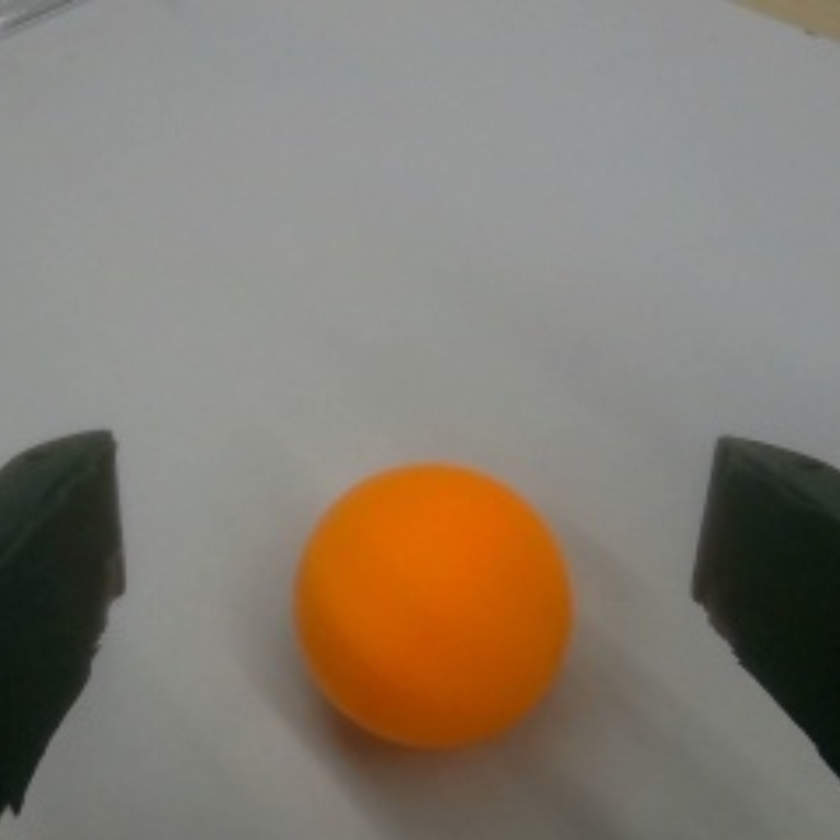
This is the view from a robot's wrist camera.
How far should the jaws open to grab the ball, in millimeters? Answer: roughly 38 mm
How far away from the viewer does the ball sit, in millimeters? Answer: roughly 100 mm
